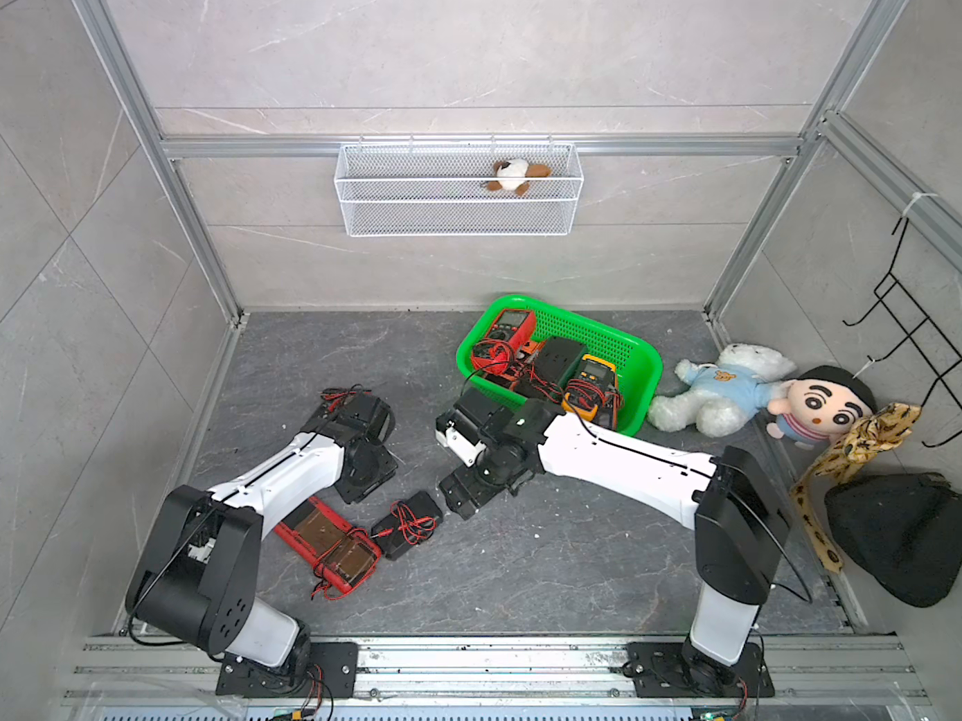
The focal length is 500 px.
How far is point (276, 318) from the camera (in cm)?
121.5
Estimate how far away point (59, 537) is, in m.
0.725
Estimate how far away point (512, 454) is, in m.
0.603
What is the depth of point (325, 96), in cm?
88.2
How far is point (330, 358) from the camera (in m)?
1.139
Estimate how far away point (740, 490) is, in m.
0.512
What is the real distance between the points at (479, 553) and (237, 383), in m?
0.627
